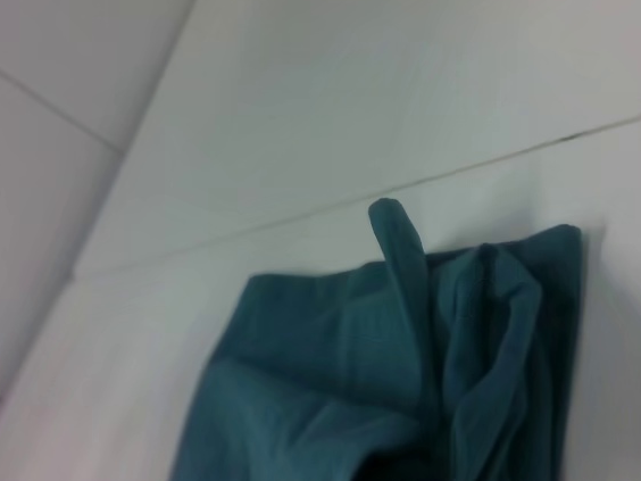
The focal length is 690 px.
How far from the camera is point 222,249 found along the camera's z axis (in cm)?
63.9

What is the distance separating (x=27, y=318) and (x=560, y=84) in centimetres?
74.1

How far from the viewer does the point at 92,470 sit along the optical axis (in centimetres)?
60.0

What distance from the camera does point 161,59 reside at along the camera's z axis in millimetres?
1096

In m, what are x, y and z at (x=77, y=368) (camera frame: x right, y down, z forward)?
(-0.255, 0.135, 0.727)

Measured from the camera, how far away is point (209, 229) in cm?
67.9

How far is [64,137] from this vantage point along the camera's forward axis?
97.2cm

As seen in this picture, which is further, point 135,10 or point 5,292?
point 135,10

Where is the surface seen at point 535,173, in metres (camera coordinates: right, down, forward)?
(0.128, -0.040, 0.413)

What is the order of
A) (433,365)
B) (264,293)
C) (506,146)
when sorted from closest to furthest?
(433,365) → (506,146) → (264,293)

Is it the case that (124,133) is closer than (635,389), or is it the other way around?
(635,389)

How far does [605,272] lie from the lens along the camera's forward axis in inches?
13.64

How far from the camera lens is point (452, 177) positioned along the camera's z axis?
1.521 feet

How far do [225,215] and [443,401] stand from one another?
1.228ft

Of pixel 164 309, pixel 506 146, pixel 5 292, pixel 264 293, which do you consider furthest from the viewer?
pixel 5 292

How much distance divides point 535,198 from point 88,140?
75.9 cm

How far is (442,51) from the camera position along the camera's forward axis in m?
0.550

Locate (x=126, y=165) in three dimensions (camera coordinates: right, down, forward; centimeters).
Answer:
(-26.8, -10.4, 95.5)

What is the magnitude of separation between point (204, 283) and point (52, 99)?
490mm

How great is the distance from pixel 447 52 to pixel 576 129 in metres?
0.167

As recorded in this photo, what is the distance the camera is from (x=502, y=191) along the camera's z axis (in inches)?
16.69

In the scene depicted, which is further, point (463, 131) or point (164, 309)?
point (164, 309)

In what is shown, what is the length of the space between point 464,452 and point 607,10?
0.302 meters
